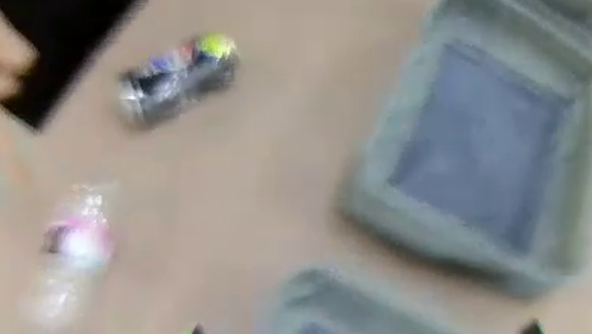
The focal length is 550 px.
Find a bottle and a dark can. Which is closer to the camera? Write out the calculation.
Bottle: at (76, 249), depth ≈ 42.0 cm
Dark can: at (195, 69), depth ≈ 49.2 cm
Comparison: 42.0 < 49.2
Closer to the camera: bottle
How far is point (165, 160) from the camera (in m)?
0.51
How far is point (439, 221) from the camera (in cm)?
42.6
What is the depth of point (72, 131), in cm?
50.3
